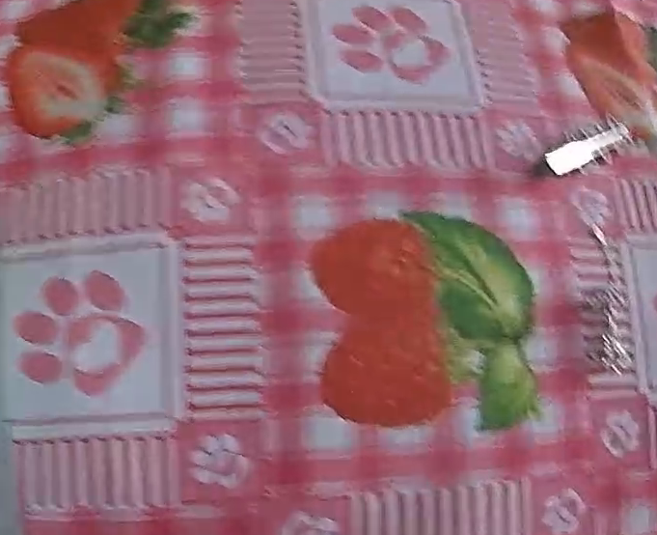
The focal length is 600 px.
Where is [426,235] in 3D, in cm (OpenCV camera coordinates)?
(3.8, -1.3, 22.7)

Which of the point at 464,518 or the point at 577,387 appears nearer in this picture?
the point at 464,518

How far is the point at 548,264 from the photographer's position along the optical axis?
0.23 m

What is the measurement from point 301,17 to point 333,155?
7.3 centimetres

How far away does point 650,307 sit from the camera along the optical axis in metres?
0.23

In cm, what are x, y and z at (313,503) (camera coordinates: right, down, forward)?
(-0.4, 8.0, 19.3)

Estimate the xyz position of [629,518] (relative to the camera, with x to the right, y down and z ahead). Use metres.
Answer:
(0.127, 0.093, 0.205)

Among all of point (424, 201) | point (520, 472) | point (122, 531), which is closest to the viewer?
point (122, 531)

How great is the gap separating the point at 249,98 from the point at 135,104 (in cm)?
4.6

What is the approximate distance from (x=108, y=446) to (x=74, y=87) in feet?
0.49

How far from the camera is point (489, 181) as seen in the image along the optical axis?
238mm

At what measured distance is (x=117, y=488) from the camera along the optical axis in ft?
0.61

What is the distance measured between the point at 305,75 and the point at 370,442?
0.15 meters

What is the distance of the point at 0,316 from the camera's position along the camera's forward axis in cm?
19.9

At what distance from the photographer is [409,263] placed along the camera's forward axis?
8.77 inches

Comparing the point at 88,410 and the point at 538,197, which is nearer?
the point at 88,410

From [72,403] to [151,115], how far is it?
117 mm

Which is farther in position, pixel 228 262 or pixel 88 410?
pixel 228 262

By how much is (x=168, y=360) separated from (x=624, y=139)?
0.737 feet

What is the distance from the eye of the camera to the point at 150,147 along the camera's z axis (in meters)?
0.22

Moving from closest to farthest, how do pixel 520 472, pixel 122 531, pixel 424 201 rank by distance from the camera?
1. pixel 122 531
2. pixel 520 472
3. pixel 424 201

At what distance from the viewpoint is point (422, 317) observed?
217mm

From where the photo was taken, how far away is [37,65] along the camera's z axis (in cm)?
23.2
